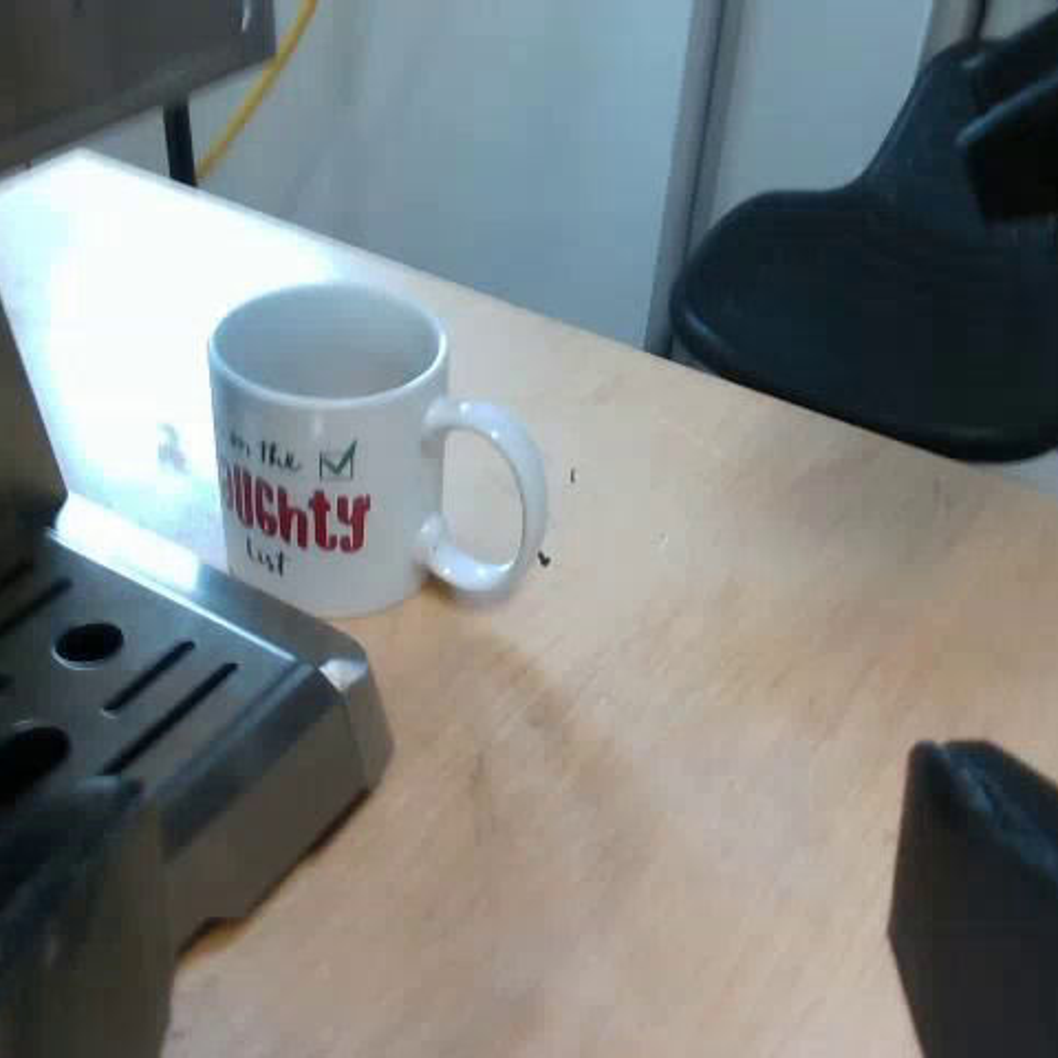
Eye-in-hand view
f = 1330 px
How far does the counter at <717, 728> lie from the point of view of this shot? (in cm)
around 45.1 centimeters

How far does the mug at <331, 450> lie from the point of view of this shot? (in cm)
around 42.7 centimeters

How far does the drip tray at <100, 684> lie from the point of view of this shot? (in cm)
around 36.6 centimeters

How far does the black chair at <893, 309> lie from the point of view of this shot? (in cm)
around 105.6 centimeters

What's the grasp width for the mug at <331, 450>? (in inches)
around 4.1 inches

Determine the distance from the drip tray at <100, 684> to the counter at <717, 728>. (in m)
around 0.203 meters

